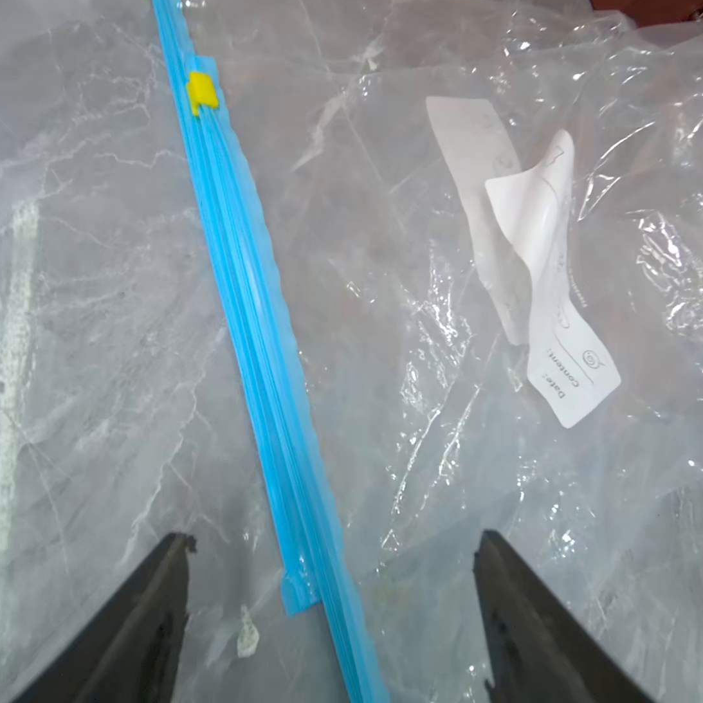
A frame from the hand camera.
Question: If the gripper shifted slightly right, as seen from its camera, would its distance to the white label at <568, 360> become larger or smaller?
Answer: smaller

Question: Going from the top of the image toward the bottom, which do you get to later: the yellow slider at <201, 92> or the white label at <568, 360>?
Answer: the white label

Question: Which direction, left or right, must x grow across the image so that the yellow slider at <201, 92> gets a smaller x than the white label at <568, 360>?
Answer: right

